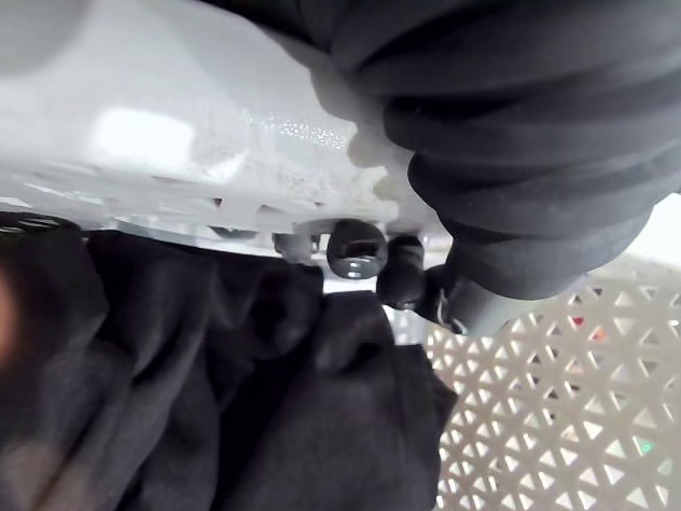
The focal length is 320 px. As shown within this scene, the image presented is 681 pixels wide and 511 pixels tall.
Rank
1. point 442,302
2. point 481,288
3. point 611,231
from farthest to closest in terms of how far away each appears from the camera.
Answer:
1. point 442,302
2. point 481,288
3. point 611,231

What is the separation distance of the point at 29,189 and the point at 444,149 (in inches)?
4.34

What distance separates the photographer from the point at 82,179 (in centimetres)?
8.3

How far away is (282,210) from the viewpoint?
9.8cm

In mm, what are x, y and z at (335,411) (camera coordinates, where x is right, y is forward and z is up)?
(-2, 123, -60)

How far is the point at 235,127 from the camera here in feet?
0.239

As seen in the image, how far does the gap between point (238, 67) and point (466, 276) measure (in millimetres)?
77

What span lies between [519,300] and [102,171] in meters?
0.109

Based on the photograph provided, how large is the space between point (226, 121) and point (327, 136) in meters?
0.022

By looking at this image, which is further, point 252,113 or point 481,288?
point 481,288

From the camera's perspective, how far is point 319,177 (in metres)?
0.080

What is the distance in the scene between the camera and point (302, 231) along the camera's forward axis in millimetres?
125

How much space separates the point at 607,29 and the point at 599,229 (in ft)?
0.129

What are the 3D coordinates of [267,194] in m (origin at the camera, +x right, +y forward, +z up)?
(-0.018, 0.083, 0.015)

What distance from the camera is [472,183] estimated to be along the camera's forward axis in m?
0.065

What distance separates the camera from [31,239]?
0.105 metres

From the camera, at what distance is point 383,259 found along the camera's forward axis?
0.370 feet

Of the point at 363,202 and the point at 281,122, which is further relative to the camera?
the point at 363,202

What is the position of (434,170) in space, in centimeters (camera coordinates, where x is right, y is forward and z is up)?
(2.0, 6.9, 1.8)

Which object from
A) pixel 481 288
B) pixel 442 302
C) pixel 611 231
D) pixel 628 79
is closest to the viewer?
pixel 628 79

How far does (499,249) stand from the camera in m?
0.076

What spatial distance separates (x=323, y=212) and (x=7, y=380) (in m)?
0.094

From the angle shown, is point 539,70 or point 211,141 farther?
point 211,141
